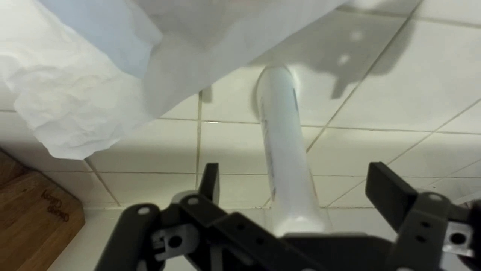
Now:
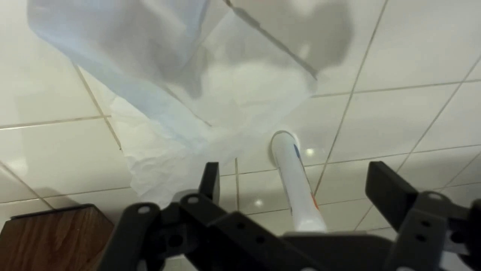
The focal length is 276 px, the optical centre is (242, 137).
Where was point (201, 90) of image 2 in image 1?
out of view
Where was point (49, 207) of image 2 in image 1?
out of view
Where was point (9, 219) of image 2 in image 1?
out of view
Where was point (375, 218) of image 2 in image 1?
[354, 197]
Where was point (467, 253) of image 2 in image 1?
on the gripper
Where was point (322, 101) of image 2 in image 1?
[358, 23]
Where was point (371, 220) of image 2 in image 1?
[349, 198]
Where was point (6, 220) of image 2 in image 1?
out of view
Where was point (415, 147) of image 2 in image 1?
[444, 125]
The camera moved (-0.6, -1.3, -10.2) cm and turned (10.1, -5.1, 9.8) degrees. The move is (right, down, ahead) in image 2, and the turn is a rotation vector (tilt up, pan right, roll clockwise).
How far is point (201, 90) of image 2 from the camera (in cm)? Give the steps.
Match in image 1: out of view, so can't triangulate
Depth ≈ 22.5 cm
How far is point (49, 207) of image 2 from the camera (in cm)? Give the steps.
Match in image 1: out of view, so can't triangulate
Depth ≈ 33.1 cm
